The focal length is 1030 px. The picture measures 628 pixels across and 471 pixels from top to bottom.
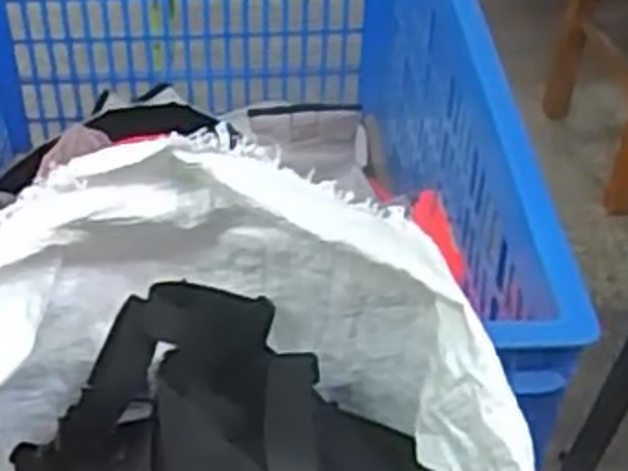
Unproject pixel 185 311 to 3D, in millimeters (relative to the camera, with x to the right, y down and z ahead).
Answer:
(-81, 48, 653)

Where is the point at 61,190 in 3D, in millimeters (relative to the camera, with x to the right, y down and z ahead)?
(-152, -27, 613)

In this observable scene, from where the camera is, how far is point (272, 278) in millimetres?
685

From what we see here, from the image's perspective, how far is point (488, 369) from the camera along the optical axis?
0.561 m

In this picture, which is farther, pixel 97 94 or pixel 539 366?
pixel 97 94

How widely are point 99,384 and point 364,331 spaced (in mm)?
178

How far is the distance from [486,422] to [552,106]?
1334 millimetres

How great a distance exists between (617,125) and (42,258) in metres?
1.313

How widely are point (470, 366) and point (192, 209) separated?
19.5 centimetres

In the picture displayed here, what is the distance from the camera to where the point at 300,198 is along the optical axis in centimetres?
60.6

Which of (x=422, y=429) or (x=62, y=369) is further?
(x=62, y=369)

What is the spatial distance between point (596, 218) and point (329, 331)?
1009 mm

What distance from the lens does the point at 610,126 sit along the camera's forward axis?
175.5 cm

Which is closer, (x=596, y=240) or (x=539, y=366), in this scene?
(x=539, y=366)

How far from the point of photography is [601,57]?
1.736m

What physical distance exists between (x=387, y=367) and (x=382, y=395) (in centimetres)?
2.6

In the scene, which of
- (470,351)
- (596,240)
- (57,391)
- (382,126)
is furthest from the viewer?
(596,240)

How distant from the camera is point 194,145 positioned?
0.609 metres

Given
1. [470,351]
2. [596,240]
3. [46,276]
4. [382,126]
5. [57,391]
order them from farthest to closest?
[596,240]
[382,126]
[57,391]
[46,276]
[470,351]

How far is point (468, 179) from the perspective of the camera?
1.048 metres

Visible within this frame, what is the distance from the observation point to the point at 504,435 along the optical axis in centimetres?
55.7

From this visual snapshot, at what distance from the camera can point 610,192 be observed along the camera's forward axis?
5.294 ft

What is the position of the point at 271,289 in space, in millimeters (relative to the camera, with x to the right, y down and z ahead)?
(-29, 35, 692)
